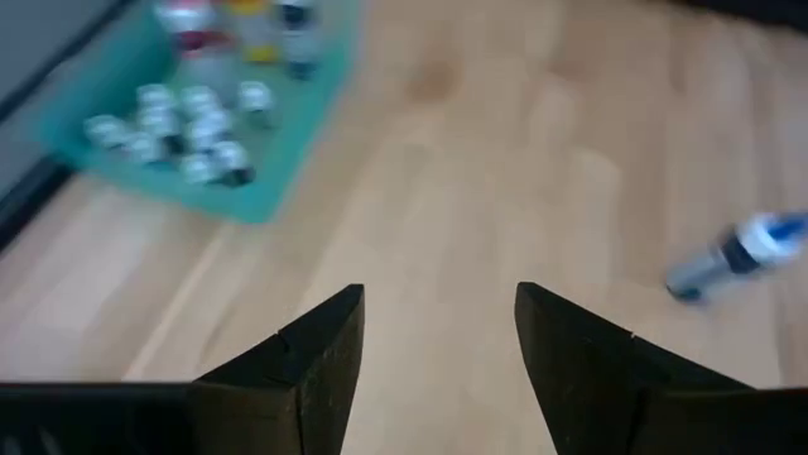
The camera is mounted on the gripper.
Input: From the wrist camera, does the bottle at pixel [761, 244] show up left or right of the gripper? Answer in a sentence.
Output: For the bottle at pixel [761, 244], it's right.
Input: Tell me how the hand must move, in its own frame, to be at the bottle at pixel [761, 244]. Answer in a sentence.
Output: The gripper should go 22.5 centimetres right, 4.5 centimetres down and 15.4 centimetres forward.
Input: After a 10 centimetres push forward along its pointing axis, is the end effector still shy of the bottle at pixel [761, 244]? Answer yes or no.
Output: Yes.
